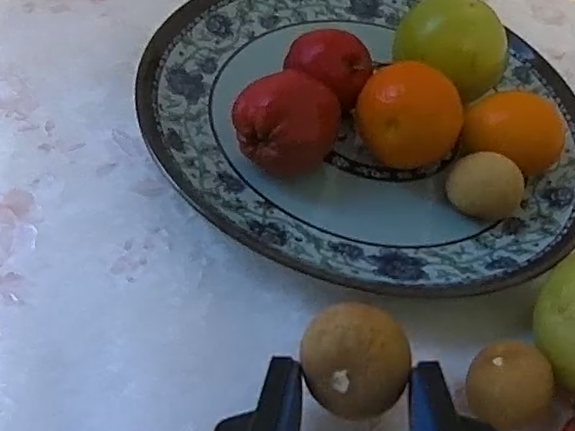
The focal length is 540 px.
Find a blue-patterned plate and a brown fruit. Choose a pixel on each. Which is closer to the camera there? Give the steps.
Blue-patterned plate: at (197, 158), depth: about 16.2 cm
Brown fruit: at (357, 358), depth: about 11.5 cm
Depths: 11.5 < 16.2
Answer: brown fruit
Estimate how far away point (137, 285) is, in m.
0.144
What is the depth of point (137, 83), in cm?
16.1
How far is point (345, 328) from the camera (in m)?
0.118
